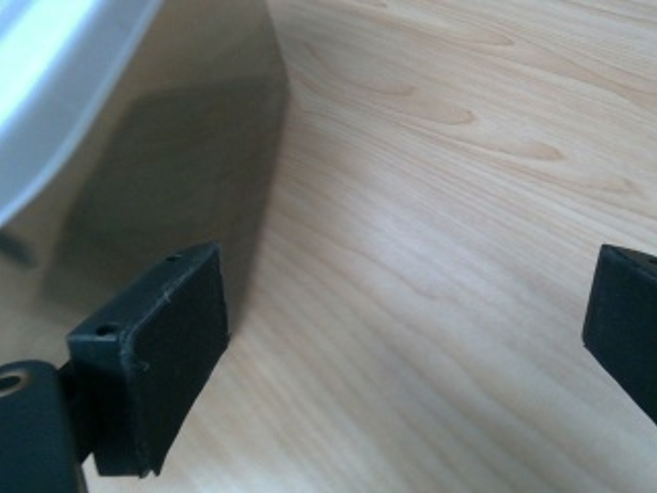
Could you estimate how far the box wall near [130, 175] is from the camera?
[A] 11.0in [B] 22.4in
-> A
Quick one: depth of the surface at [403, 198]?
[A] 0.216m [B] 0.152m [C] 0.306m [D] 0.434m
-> A
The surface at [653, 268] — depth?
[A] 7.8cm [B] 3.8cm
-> A
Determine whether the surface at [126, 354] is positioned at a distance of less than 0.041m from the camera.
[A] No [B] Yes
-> A
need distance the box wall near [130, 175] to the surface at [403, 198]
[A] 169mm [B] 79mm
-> A
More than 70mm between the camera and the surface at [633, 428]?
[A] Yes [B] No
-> A
